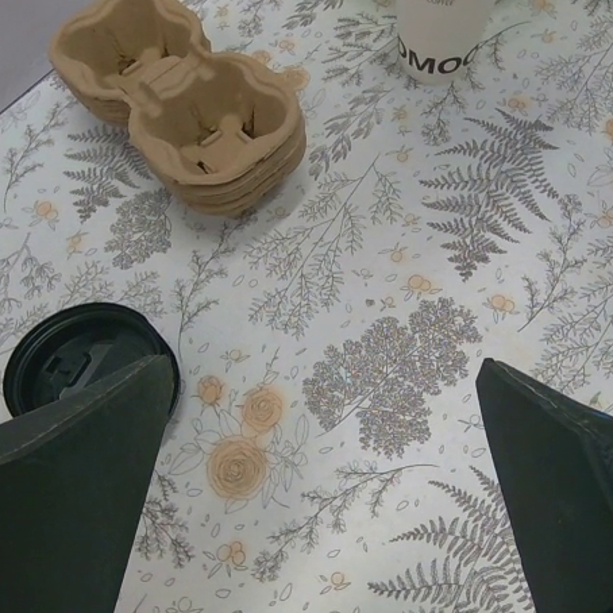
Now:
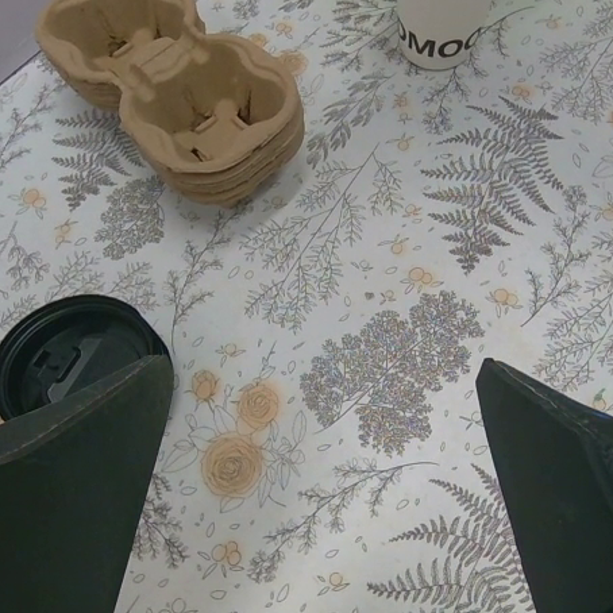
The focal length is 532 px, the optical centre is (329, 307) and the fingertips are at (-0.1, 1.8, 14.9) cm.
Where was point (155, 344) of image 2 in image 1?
[162, 349]
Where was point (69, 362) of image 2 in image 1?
[80, 367]
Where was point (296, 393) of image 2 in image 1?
[299, 397]
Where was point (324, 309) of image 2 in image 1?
[326, 316]
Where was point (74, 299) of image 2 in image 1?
[85, 306]
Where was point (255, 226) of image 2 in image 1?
[259, 236]
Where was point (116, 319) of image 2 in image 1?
[125, 326]
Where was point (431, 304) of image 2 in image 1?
[430, 310]
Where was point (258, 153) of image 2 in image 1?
[261, 165]
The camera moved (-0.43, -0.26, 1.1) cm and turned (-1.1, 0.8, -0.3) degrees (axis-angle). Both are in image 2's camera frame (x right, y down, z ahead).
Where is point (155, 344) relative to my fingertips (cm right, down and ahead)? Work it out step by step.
In image 1: (162, 349)
Lens distortion: small
Without the rotation = (162, 349) rotated by (1.1, -0.8, 0.3) degrees = (154, 338)
Parallax in y = 338 - 344 = -6 px, too small to triangulate
Depth by eye ≈ 32.5 cm
Right of the camera = (x - centre x) × depth / focal length = (155 - 329) × 32.5 / 532 = -10.6 cm
Down from the camera = (y - centre y) × depth / focal length = (344 - 307) × 32.5 / 532 = 2.3 cm
From the fingertips = (right, down, depth) - fingertips = (-10.6, 2.3, 32.5) - (-0.1, 1.8, 14.9) = (-10.5, 0.5, 17.6) cm
Is that point where the fingertips would close? no
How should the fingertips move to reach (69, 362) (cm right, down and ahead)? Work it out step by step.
In image 1: (80, 367)
Lens distortion: small
Without the rotation = (80, 367) rotated by (1.1, -0.8, 0.3) degrees = (71, 356)
Parallax in y = 356 - 362 = -6 px, too small to triangulate
Depth by eye ≈ 31.7 cm
Right of the camera ≈ -15.7 cm
Down from the camera ≈ 3.3 cm
From the fingertips = (right, down, depth) - fingertips = (-15.7, 3.3, 31.7) - (-0.1, 1.8, 14.9) = (-15.6, 1.5, 16.8) cm
Is that point where the fingertips would close? no
